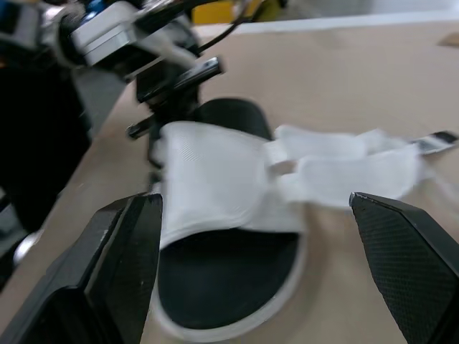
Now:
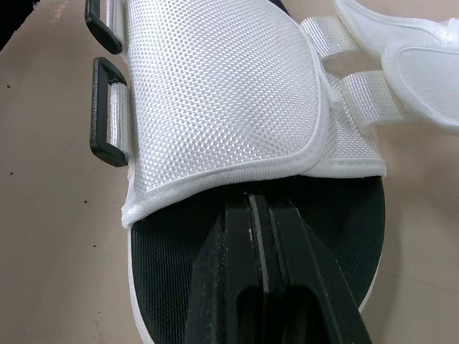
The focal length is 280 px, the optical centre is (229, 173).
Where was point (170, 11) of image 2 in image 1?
[185, 149]
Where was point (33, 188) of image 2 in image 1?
hidden
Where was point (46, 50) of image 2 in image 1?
[104, 161]
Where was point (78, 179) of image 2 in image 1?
hidden
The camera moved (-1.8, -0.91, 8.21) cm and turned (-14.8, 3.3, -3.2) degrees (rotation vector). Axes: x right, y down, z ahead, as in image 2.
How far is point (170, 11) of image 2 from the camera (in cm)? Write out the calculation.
In image 1: (185, 149)
Lens distortion: small
Corrected for the turn = (185, 149) rotated by (14.8, -3.3, 3.2) degrees = (169, 69)
Disparity in y = 69 - 11 = 58 px
Pixels from centre = 69 - 173 = -104 px
Depth = (focal length × move down - pixels from centre × move ahead) / disparity = (280 × (-0.91) - (-104) × 8.21) / 58 = (-254.8 - (-853.84)) / 58 = 599.04 / 58 = 10.3 cm
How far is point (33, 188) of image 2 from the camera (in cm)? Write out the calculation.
In image 1: hidden, so can't triangulate
Estimated depth ≈ 13.2 cm
